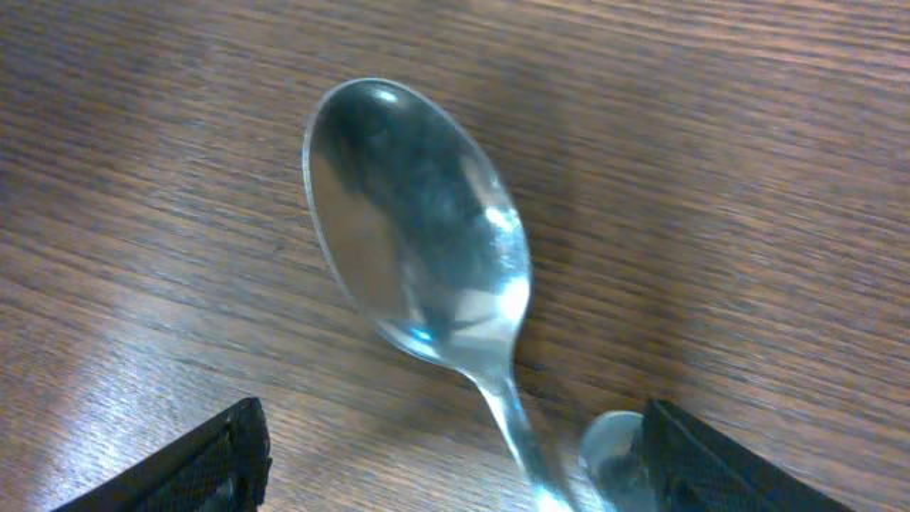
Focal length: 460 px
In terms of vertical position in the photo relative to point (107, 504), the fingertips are further up.
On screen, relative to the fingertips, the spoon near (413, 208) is higher.
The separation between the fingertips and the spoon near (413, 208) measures 1.8 in.
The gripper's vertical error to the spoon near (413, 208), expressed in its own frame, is 1.5 in up.
